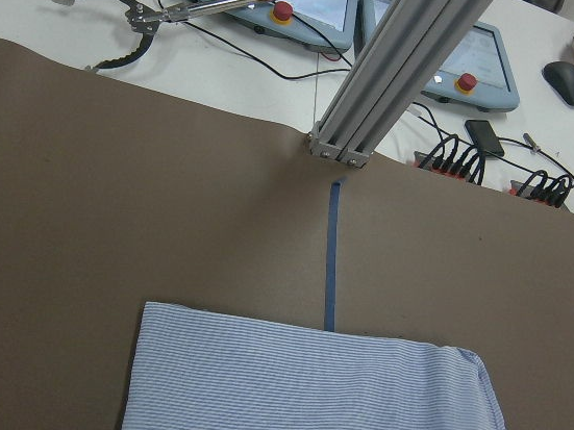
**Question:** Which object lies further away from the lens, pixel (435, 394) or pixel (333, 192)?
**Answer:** Pixel (333, 192)

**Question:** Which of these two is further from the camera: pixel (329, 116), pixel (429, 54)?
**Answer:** Pixel (329, 116)

